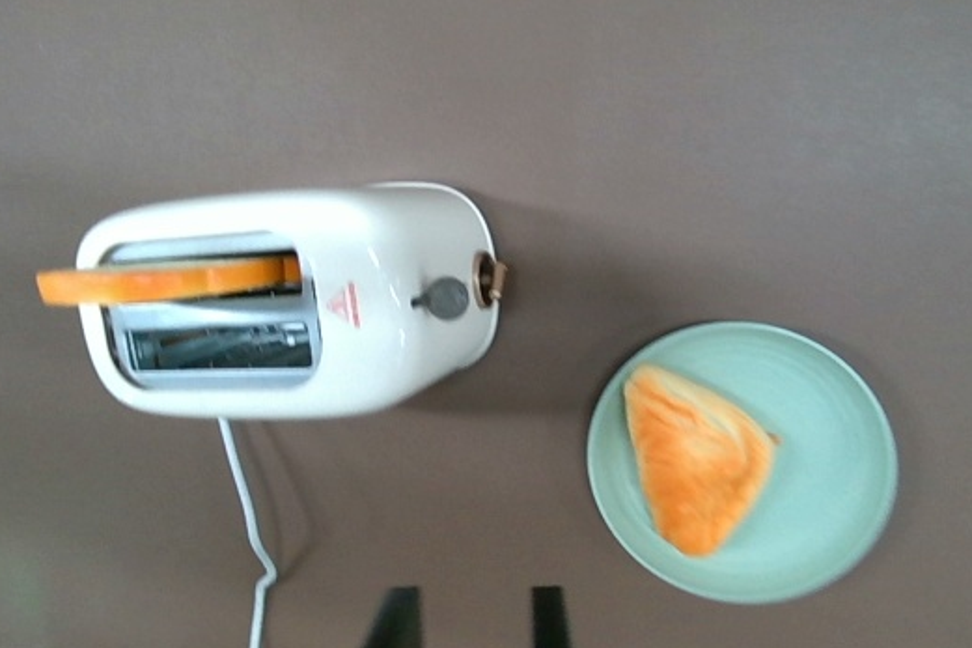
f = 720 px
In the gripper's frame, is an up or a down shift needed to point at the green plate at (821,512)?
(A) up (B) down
B

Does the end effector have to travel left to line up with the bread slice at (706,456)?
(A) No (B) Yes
A

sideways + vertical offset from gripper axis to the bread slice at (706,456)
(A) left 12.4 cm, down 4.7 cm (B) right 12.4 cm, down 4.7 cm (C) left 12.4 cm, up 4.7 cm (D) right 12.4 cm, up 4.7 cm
B

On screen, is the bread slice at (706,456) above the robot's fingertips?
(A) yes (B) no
A

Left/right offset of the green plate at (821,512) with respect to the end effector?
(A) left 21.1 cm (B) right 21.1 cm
B

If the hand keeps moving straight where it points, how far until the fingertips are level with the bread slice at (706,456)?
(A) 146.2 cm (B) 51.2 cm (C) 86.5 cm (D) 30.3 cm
D

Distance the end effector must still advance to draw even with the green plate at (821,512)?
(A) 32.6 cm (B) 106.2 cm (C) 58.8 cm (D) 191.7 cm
A

